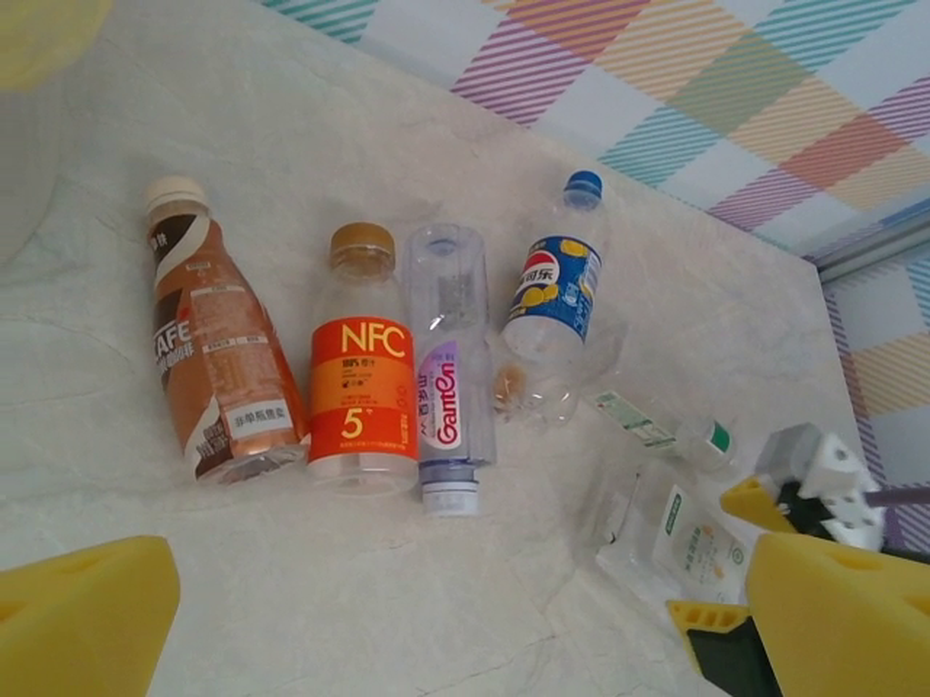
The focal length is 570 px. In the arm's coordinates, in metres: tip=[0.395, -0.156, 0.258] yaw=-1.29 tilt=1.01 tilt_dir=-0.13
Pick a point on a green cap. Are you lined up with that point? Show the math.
Green cap: pixel (720, 439)
Going straight down, the gripper lands at: (198, 598)
Error right in the picture ≈ 0.356 m
Error up in the picture ≈ 0.115 m
Picture right, in the arm's axes = (cos(yaw), sin(yaw)) = (cos(-1.29), sin(-1.29)) = (0.277, -0.961)
Picture up, in the arm's axes = (-sin(yaw), cos(yaw)) = (0.961, 0.277)
Move = error right × picture right + error up × picture up = 0.356 × (0.277, -0.961) + 0.115 × (0.961, 0.277) = (0.209, -0.310) m
Goal = tip + move = (0.395, -0.156) + (0.209, -0.310) = (0.604, -0.466) m
Distance to move = √(0.209² + (-0.310)²) = 0.374 m
Lined up (within 0.02 m)? 0.374 ≥ 0.02, so no
